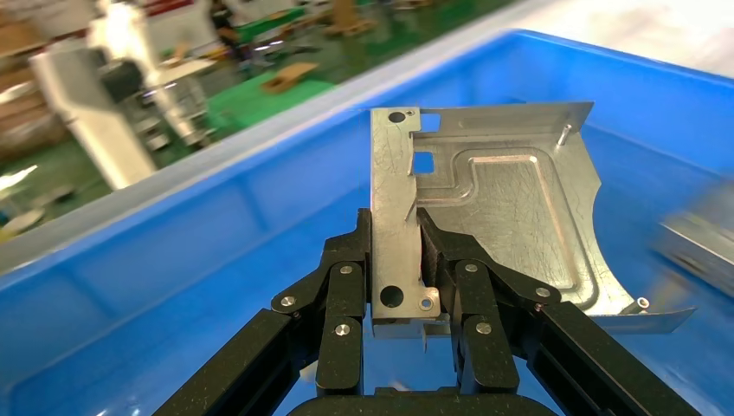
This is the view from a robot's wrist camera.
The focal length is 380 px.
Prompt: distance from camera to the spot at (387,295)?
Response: 14.8 cm

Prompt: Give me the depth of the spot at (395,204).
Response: 16.7 cm

